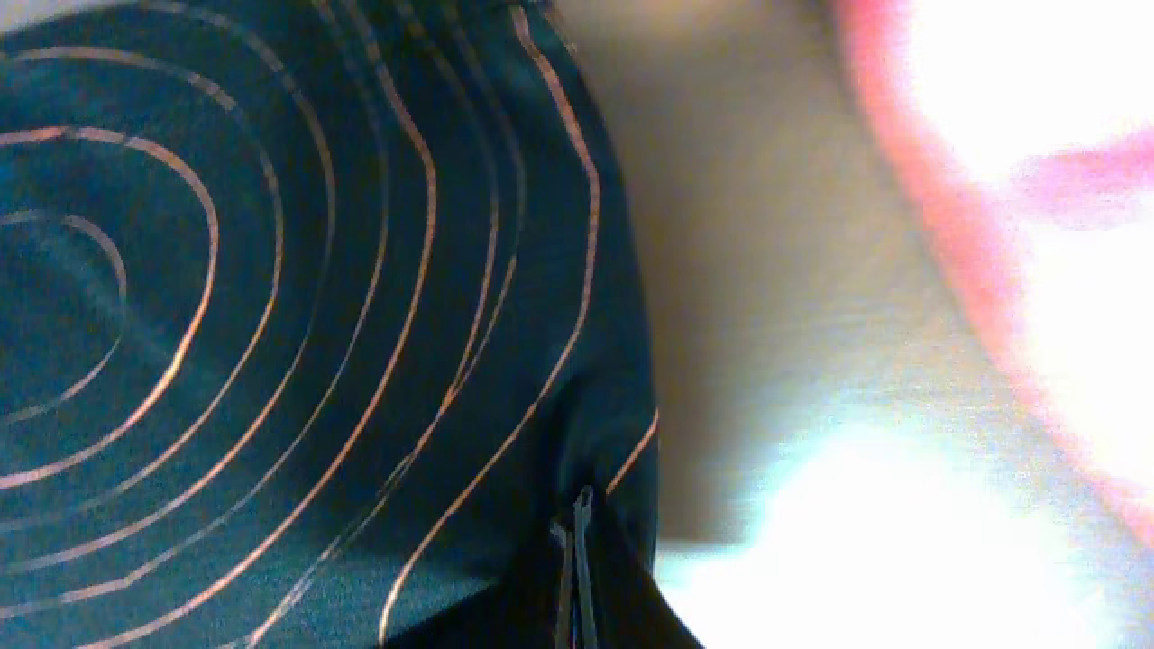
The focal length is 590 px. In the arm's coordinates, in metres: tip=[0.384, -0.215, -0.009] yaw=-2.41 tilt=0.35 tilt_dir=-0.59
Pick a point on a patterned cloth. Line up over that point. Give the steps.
Patterned cloth: at (294, 498)
Spot straight below the gripper: (573, 521)
Error right in the image: about -0.053 m
Error up in the image: about 0.001 m
Image right, in the arm's axes = (cos(yaw), sin(yaw)) = (cos(-2.41), sin(-2.41)) = (-0.744, -0.668)
Image up, in the arm's axes = (-sin(yaw), cos(yaw)) = (0.668, -0.744)
Move = error right * image right + error up * image up = -0.053 * (-0.744, -0.668) + 0.001 * (0.668, -0.744) = (0.040, 0.035) m
Target = tip + move = (0.384, -0.215) + (0.040, 0.035) = (0.424, -0.180) m
Length of the move = sqrt(0.040^2 + 0.035^2) = 0.053 m
Lined up already (within 0.02 m)? 0.053 >= 0.02, so no
